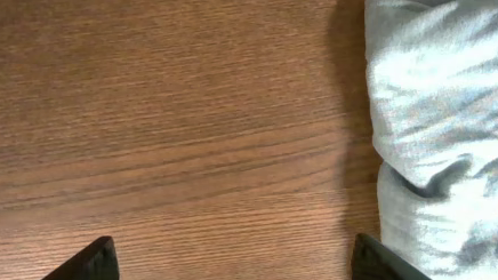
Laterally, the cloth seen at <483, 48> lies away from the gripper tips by 11.7 centimetres to the right.
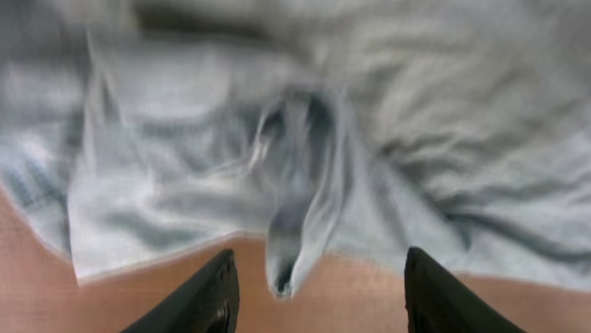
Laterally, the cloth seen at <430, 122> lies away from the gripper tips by 5.2 centimetres to the right.
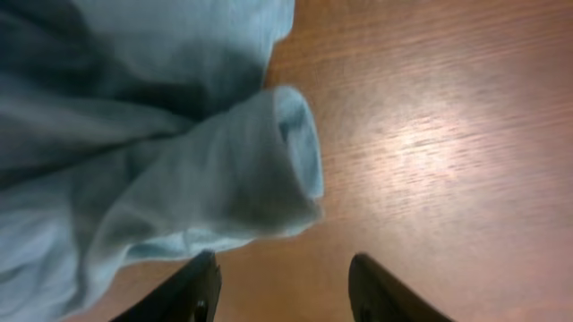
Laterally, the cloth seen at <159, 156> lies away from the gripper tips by 4.7 centimetres to the left.
